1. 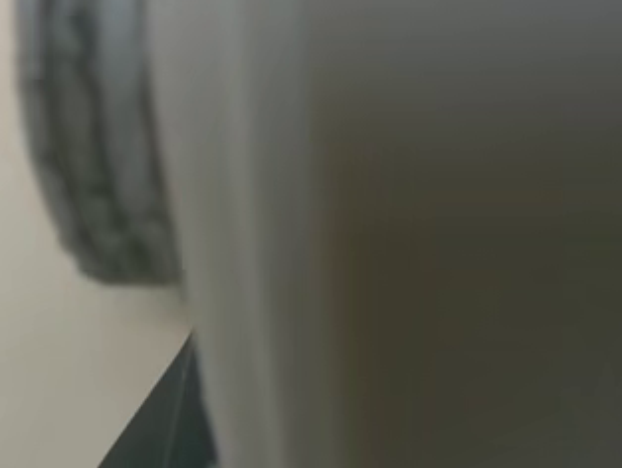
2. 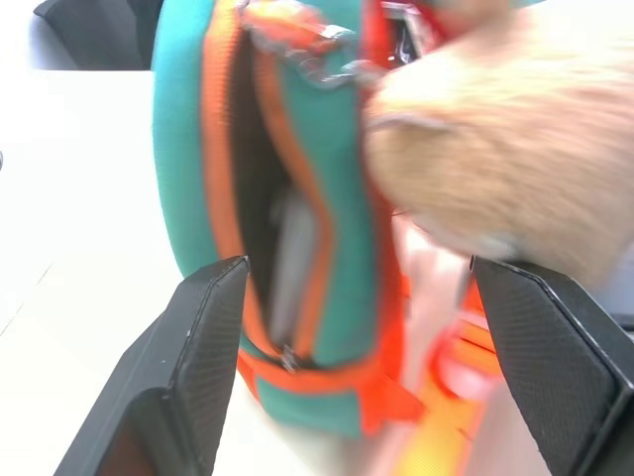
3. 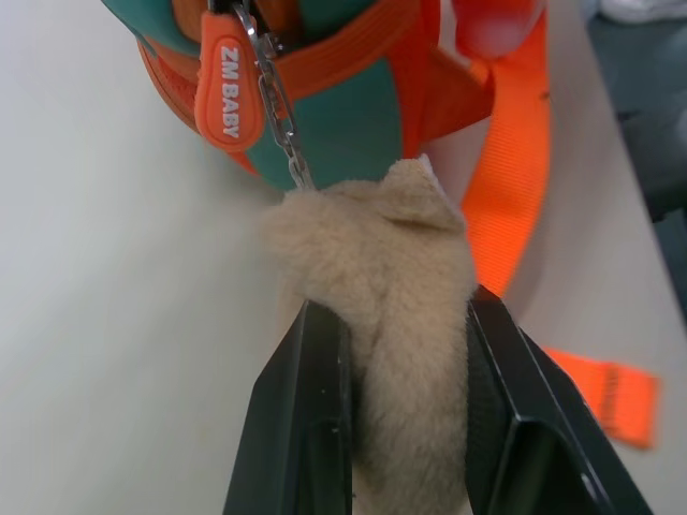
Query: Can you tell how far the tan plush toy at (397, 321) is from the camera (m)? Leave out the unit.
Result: 0.073
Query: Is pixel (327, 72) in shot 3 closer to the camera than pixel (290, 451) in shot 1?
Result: no
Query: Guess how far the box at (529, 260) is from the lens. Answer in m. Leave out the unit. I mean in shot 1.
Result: 0.048
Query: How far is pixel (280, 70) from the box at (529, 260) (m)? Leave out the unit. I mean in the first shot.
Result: 0.019
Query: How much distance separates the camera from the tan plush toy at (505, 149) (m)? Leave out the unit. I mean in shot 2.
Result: 0.080
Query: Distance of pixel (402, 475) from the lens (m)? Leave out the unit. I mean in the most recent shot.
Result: 0.068
